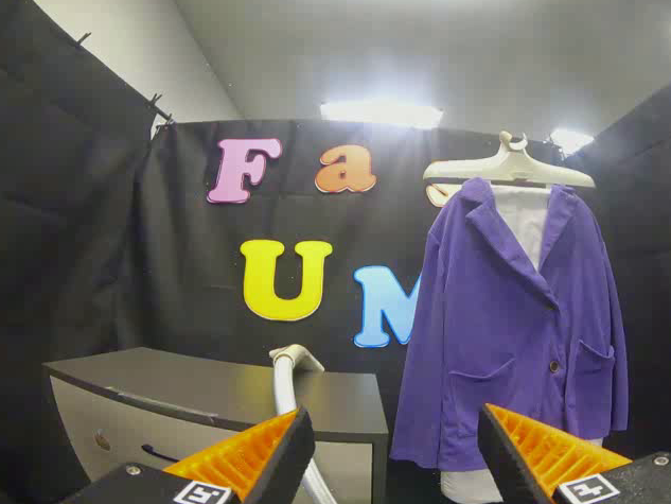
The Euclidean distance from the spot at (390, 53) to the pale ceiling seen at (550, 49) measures 1241 mm.
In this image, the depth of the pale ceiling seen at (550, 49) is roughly 1794 mm.
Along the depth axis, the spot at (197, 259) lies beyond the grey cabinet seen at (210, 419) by 795 mm.
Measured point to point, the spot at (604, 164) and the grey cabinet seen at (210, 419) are 1484 mm apart.
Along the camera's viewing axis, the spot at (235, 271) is 1168 mm out.
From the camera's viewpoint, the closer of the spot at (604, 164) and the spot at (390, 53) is the spot at (604, 164).
